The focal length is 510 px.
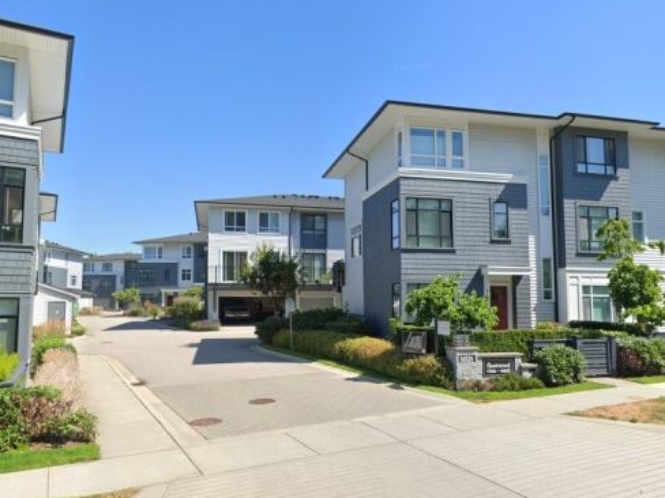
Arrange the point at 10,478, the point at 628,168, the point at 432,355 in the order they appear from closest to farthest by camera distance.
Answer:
the point at 10,478 → the point at 432,355 → the point at 628,168

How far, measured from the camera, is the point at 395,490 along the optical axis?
6197 millimetres

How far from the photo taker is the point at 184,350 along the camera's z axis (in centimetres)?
2437

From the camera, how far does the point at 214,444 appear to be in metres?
8.40

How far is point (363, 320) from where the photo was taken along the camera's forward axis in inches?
920

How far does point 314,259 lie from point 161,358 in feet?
66.4

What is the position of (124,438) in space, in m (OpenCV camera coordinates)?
(-3.64, 3.32, 8.70)

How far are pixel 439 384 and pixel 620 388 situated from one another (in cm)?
449

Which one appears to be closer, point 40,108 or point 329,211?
point 40,108

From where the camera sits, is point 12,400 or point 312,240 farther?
point 312,240

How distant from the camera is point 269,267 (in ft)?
88.2

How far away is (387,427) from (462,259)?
12012mm

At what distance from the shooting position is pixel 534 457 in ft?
24.5

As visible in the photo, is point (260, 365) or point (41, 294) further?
point (41, 294)

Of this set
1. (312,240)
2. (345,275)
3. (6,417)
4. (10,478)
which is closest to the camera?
(10,478)

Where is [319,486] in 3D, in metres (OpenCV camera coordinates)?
(-0.17, 2.96, 6.33)

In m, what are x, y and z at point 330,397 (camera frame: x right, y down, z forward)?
(-0.07, 3.63, 12.40)

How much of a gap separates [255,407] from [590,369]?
9.94 m

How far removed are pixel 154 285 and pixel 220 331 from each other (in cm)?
2949

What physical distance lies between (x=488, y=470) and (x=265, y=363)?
13.2 metres

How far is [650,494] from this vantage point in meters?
6.06

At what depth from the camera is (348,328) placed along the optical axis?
871 inches

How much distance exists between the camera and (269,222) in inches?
1551
